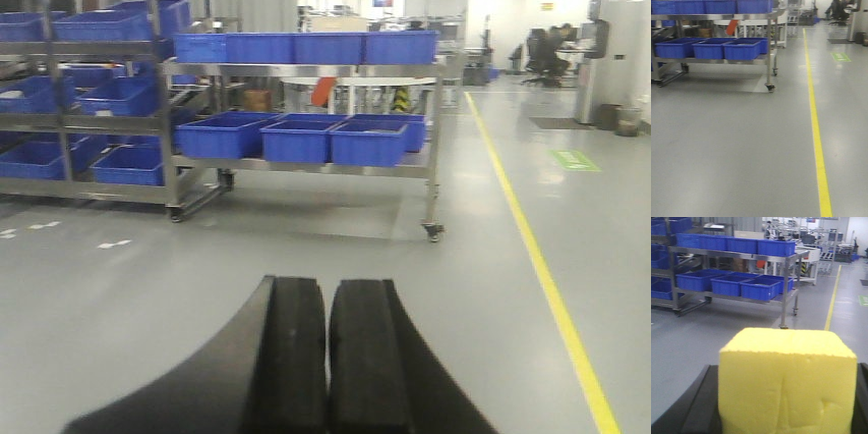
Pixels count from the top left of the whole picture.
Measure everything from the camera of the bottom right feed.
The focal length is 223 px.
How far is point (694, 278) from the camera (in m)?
2.437
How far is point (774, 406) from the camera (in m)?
0.079
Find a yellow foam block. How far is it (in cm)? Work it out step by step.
Location: (787, 384)
Edge pixels: (718, 380), (855, 380)
Size in pixels = 855 - 718 = 137 px
True size: about 4.9 cm
Depth = focal length * true size / size in pixels = 223 * 4.9 / 137 = 8.0 cm
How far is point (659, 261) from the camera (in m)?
2.801
